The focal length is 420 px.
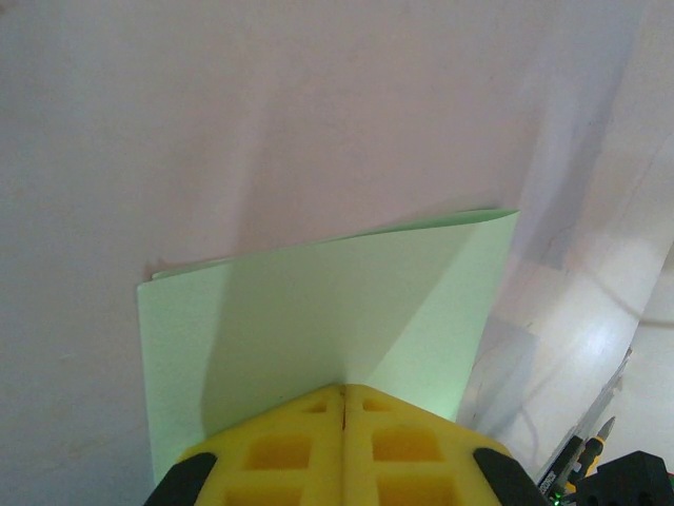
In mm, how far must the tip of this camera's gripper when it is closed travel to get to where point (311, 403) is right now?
15

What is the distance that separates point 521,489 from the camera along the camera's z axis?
0.178 ft

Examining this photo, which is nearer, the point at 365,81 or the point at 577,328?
the point at 365,81

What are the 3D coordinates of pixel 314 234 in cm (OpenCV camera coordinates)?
(-0.4, -0.3, 7.2)

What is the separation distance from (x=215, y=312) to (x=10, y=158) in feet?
0.11

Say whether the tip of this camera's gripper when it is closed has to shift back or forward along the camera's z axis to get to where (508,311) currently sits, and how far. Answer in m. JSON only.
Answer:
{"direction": "forward", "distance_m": 0.062}

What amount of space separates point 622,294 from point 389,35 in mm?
370

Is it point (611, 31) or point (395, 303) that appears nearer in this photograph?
point (395, 303)

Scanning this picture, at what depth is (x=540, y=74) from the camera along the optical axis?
0.357 feet

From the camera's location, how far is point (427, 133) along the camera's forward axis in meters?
0.08

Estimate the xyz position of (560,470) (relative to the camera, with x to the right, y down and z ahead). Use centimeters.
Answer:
(22.9, 22.4, 42.1)

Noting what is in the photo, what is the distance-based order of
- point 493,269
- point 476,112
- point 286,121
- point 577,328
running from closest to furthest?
point 286,121 → point 476,112 → point 493,269 → point 577,328

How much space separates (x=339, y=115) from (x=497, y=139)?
56 millimetres

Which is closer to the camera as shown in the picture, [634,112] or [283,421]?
[283,421]

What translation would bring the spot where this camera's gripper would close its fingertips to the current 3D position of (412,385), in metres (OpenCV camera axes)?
(0.020, 0.003, 0.025)

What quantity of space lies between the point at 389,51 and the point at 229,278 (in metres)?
0.05

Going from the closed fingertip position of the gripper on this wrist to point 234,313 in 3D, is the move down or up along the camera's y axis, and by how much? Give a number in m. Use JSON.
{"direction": "up", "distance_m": 0.025}

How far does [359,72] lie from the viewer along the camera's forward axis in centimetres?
6.6

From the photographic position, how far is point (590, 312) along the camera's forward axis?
0.895ft

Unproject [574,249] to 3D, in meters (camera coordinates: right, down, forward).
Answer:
(0.110, -0.001, 0.192)

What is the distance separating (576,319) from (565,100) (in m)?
0.17

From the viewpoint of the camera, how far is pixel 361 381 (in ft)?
0.32

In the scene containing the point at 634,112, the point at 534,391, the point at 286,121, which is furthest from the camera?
the point at 534,391

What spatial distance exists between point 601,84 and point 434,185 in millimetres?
97

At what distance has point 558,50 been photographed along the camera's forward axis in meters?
0.11

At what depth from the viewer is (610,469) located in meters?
0.17

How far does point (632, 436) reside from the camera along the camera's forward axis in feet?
2.05
